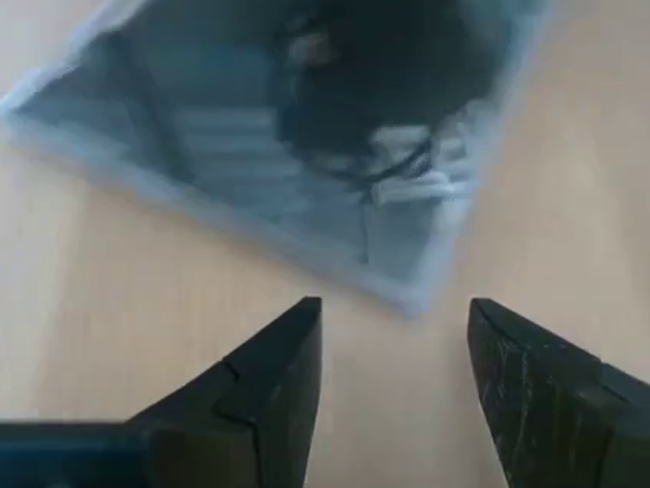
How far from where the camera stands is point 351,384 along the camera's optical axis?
0.113m

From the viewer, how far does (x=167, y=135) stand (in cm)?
14.1

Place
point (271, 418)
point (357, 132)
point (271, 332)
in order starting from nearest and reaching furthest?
point (271, 418)
point (271, 332)
point (357, 132)

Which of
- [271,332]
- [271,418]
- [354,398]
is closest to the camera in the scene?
[271,418]

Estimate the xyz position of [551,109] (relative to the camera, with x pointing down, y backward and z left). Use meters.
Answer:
(-0.041, -0.146, -0.069)

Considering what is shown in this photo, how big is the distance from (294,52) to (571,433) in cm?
12.9

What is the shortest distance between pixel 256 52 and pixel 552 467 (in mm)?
135

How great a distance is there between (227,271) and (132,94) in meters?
0.065

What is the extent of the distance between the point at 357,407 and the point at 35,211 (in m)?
0.098

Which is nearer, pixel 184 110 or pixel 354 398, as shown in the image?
pixel 354 398

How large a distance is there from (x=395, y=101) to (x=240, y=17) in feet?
0.193

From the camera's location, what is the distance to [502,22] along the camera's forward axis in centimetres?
16.0

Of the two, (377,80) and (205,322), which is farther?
(377,80)

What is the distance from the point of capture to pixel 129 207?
0.134 m

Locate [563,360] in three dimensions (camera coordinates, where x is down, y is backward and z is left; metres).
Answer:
(0.018, -0.072, -0.036)

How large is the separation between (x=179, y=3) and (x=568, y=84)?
0.127 metres

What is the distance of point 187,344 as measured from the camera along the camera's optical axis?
0.384 feet

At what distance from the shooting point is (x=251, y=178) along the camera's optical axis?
133 mm

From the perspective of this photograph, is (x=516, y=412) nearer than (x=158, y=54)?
Yes

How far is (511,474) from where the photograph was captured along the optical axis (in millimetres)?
84

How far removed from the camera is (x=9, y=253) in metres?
0.130

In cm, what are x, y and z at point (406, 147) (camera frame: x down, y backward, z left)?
(-2.7, -13.8, -2.3)

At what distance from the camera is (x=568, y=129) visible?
143 mm
